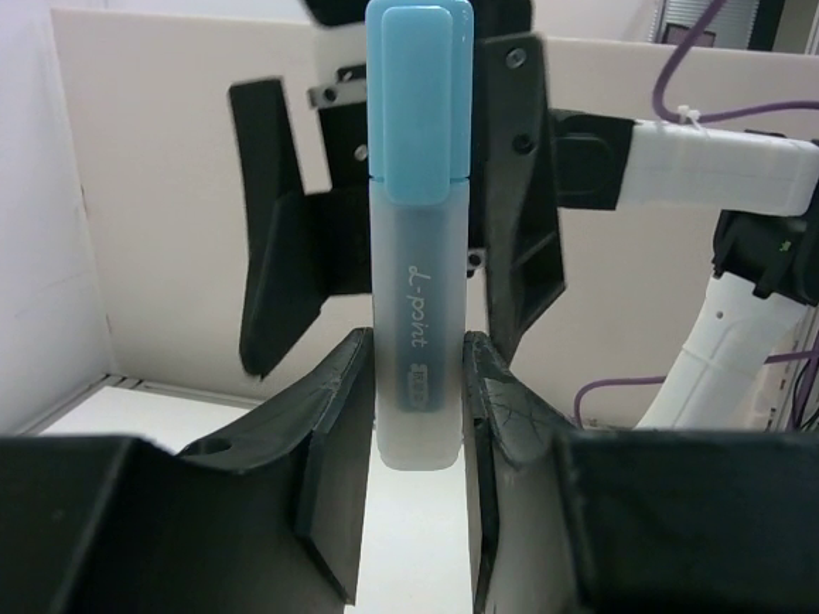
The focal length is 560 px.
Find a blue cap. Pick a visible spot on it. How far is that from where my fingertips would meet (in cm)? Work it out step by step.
Where the fingertips would meet: pixel (416, 342), depth ≈ 14.9 cm
Blue cap: pixel (420, 27), depth ≈ 11.2 cm
Ahead = object depth - fingertip depth = 11.2 - 14.9 = -3.7 cm
Right of the fingertips ≈ 0.2 cm
Down from the fingertips ≈ -6.8 cm
Total distance = sqrt(ahead^2 + right^2 + down^2) = sqrt((-3.7)^2 + 0.2^2 + (-6.8)^2) = 7.7 cm
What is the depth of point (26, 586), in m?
0.030
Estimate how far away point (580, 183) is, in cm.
32.1
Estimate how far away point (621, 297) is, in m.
0.784
